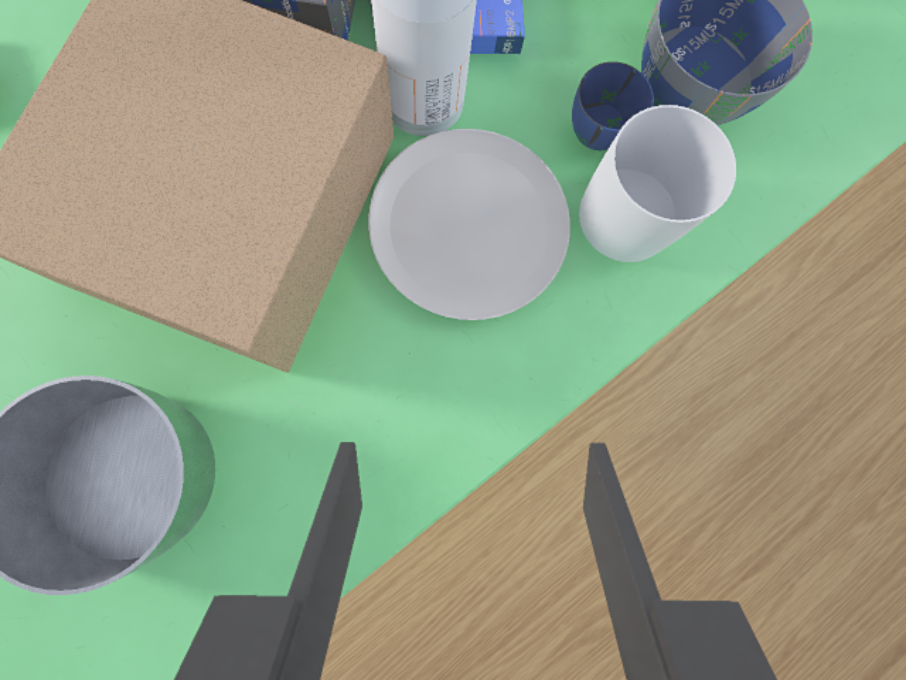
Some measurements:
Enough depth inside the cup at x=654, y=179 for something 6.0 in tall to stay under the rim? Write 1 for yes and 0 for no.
0

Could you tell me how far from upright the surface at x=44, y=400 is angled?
about 2 deg

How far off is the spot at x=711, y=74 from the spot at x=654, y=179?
about 4.1 in

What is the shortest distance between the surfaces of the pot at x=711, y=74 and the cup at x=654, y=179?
about 1.6 in

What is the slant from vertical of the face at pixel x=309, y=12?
about 0 deg

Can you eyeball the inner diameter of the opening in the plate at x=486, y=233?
about 5.5 in

